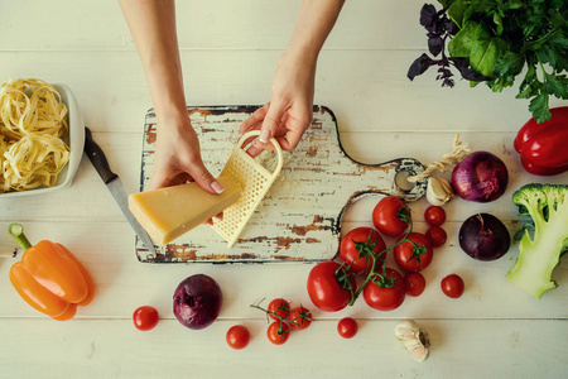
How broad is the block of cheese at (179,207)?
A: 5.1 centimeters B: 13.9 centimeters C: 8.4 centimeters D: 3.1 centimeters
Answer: A: 5.1 centimeters
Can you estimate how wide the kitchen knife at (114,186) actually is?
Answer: 2.0 centimeters
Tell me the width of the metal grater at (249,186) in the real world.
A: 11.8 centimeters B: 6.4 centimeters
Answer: B: 6.4 centimeters
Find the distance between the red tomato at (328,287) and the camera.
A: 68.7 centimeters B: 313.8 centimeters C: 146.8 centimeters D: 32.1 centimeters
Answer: A: 68.7 centimeters
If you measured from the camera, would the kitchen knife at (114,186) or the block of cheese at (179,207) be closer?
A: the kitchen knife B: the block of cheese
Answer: B: the block of cheese
